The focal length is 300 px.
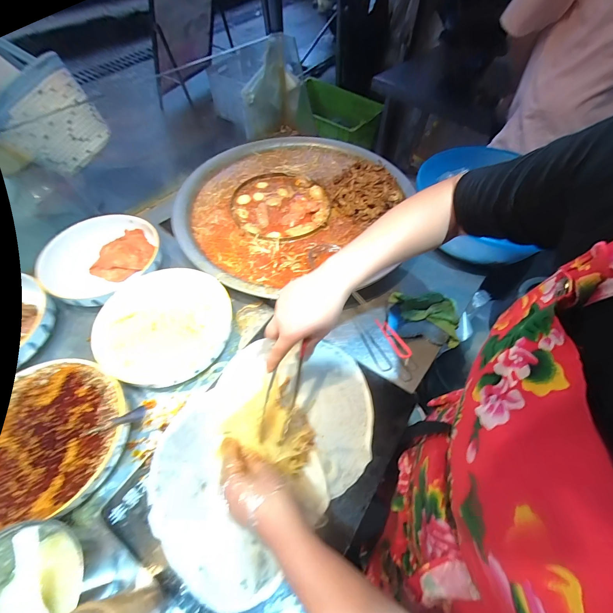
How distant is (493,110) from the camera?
1214 millimetres

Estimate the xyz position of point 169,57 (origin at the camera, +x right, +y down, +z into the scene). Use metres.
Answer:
(-0.869, -1.586, 1.914)

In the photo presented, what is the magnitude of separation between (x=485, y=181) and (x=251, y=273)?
437mm

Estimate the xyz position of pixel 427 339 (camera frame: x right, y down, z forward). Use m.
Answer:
(0.233, 0.062, 0.577)

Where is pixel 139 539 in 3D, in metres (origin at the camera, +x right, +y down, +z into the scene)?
(-0.219, 0.305, 0.393)

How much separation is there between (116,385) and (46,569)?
22.5cm

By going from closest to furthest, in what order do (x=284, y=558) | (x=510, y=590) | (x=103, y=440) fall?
(x=510, y=590)
(x=284, y=558)
(x=103, y=440)

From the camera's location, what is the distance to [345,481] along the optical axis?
429mm

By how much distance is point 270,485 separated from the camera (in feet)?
1.121

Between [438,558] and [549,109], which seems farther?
[549,109]

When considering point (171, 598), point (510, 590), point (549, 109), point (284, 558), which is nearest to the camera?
point (510, 590)

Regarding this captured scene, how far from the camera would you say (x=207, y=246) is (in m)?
0.675

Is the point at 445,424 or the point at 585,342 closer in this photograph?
the point at 585,342

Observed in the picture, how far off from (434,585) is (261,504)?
0.205m

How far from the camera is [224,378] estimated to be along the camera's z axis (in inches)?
20.29

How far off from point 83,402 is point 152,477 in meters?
0.161

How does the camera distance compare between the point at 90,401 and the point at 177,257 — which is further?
the point at 177,257

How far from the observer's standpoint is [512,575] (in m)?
0.177

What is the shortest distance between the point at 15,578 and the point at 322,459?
39.5cm

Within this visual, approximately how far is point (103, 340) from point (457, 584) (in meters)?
0.588

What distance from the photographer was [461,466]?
24.2 centimetres

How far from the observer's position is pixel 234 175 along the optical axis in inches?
32.32

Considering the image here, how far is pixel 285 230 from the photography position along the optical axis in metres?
0.700
